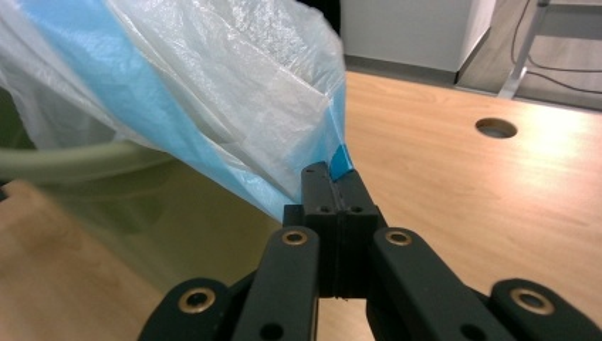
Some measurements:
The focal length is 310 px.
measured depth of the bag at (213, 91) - 15 cm
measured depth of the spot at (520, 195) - 32 cm
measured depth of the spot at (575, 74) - 166 cm
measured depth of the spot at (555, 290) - 25 cm
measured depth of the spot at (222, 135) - 14 cm
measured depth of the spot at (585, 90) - 154 cm
